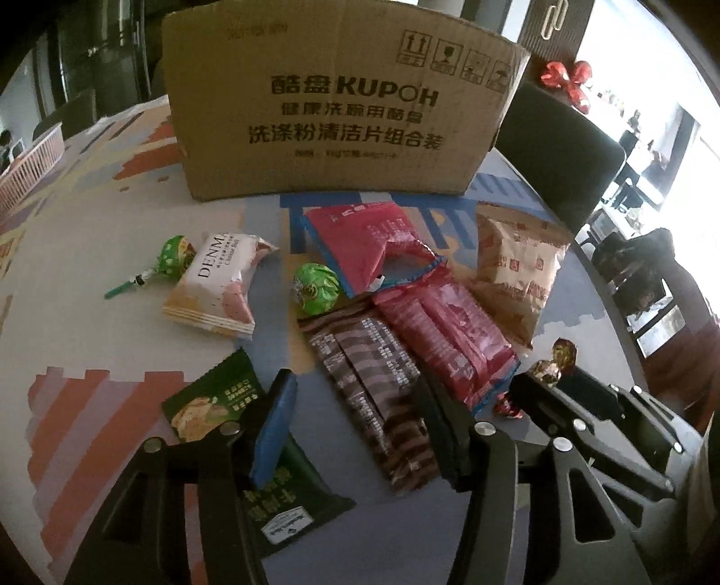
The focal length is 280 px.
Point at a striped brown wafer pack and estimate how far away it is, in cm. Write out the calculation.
Pixel: (373, 372)
Edge pixels: (350, 409), (418, 370)
Apparent size = sqrt((418 - 350)**2 + (409 - 370)**2) = 78 px
Actual size ~ 3.6 cm
Distance = focal length * actual size / apparent size = 280 * 3.6 / 78 = 12.9 cm
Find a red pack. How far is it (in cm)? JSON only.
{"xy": [433, 311], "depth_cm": 13.6}
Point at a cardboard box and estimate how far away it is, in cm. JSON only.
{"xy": [288, 94], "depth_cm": 12.4}
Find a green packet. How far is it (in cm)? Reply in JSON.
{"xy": [296, 502], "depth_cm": 8.7}
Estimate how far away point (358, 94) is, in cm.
13.1
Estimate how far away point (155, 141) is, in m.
0.243
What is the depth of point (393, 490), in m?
0.103
